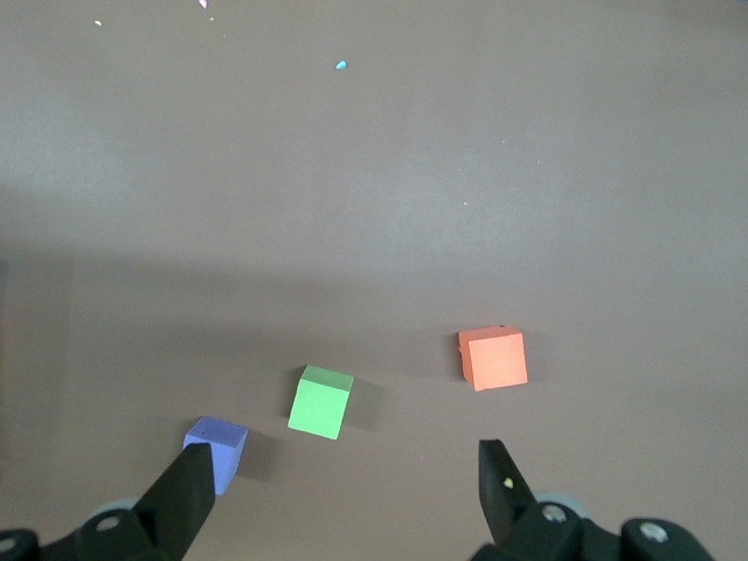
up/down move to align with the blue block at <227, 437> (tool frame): 16.8 cm down.
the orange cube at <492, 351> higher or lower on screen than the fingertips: Higher.
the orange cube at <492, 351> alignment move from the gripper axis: 14.4 cm to the right, 5.7 cm down.
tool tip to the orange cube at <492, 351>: 37.2 cm.
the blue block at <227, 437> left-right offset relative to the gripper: 16.4 cm to the left.
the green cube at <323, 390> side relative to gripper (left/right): Left.
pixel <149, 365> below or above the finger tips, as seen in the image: Above.
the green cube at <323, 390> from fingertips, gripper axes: 4.7 cm to the left, 10.3 cm down, 33.9 cm forward.
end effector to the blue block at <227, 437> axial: 35.7 cm.
